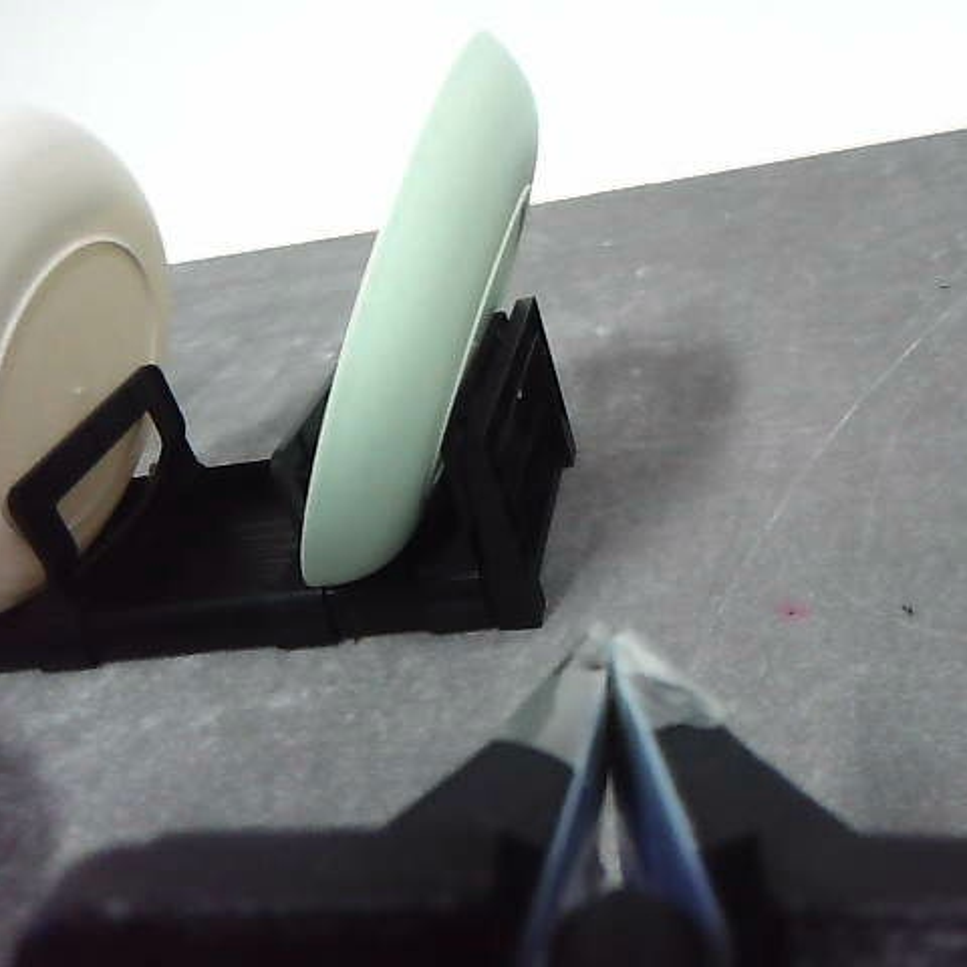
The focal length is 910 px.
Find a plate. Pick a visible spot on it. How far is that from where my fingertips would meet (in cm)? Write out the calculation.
Where the fingertips would meet: pixel (611, 655), depth ≈ 13.4 cm
Plate: pixel (442, 256), depth ≈ 24.0 cm
Ahead = object depth - fingertip depth = 24.0 - 13.4 = 10.6 cm
Right of the fingertips ≈ -4.5 cm
Down from the fingertips ≈ -8.5 cm
Distance = √(ahead² + right² + down²) = √(10.6² + (-4.5)² + (-8.5)²) = 14.3 cm
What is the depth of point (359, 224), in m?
0.80
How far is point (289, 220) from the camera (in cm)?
80.3
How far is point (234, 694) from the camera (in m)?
0.33
